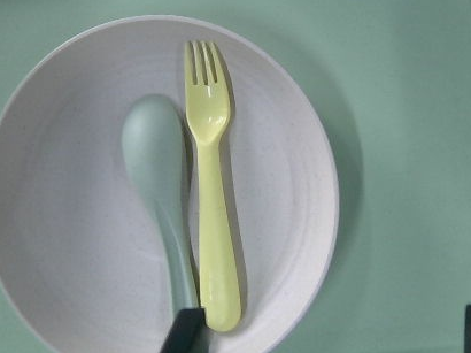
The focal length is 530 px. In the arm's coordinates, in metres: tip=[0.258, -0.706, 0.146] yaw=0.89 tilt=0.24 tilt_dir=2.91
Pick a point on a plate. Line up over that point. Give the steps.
Plate: at (63, 205)
Where the gripper would land: (345, 267)
Error right in the picture: about -0.162 m
Error up in the picture: about 0.038 m
Picture right, in the arm's axes = (cos(yaw), sin(yaw)) = (cos(0.89), sin(0.89)) = (0.629, 0.777)
Picture up, in the arm's axes = (-sin(yaw), cos(yaw)) = (-0.777, 0.629)
Move = error right * picture right + error up * picture up = -0.162 * (0.629, 0.777) + 0.038 * (-0.777, 0.629) = (-0.131, -0.102) m
Target = tip + move = (0.258, -0.706) + (-0.131, -0.102) = (0.127, -0.808) m
Length of the move = sqrt((-0.131)^2 + (-0.102)^2) = 0.166 m
Lined up before moving (within 0.02 m)? 0.166 >= 0.02, so no
